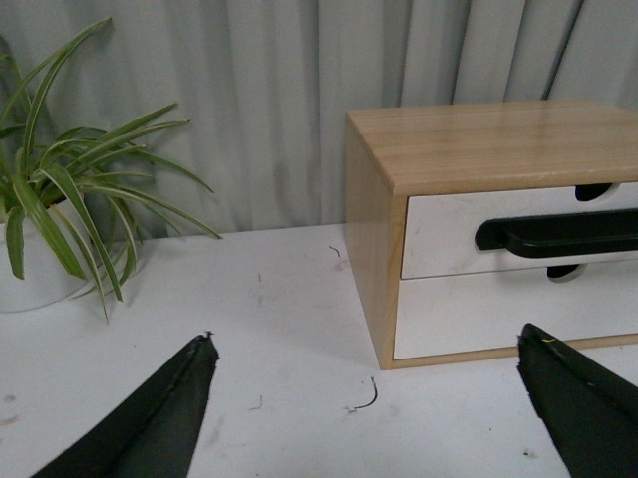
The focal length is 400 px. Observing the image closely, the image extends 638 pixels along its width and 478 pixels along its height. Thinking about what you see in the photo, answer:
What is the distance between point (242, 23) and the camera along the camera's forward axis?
1.676ft

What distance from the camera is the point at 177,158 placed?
0.596m

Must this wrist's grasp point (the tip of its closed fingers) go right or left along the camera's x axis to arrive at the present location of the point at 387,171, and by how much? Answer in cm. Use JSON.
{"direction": "right", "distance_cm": 4.9}

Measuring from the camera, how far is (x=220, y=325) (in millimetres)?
485

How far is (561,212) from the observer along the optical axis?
33.7 cm

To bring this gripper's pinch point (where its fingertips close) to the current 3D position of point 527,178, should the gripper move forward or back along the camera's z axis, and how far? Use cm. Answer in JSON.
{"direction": "forward", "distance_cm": 21.7}

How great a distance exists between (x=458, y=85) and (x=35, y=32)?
559 millimetres

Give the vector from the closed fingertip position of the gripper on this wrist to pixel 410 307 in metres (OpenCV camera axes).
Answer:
(0.076, 0.037, 0.269)

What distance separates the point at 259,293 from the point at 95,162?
0.933 ft

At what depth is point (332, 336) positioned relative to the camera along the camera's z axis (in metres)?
0.463

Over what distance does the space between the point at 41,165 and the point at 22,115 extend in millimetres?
118

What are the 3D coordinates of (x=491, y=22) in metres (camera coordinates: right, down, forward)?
(0.231, -0.297, 0.525)

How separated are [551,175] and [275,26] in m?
0.391

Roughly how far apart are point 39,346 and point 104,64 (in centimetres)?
36.4

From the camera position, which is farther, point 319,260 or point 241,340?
point 319,260

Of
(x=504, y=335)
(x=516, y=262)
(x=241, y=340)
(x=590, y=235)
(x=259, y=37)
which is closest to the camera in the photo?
(x=590, y=235)

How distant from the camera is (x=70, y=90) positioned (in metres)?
0.528

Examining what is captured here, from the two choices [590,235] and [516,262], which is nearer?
[590,235]

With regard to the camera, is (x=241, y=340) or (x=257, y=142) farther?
(x=257, y=142)

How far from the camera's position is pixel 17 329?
0.484 metres

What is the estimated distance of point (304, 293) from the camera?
532 mm

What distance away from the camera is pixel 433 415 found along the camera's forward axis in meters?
0.369

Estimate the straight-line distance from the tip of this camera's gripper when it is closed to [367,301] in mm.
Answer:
366

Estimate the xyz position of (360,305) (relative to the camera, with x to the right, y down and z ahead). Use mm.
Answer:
(53, 77, 509)

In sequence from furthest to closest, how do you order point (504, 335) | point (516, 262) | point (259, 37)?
1. point (259, 37)
2. point (504, 335)
3. point (516, 262)

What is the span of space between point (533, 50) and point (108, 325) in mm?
680

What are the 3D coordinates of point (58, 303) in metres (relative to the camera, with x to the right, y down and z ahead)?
(-0.346, 0.078, 0.524)
